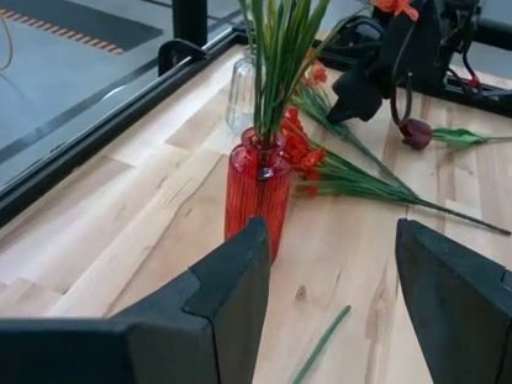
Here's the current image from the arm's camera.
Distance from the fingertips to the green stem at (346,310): 26.5 cm.
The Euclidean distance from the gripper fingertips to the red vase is 20.7 cm.
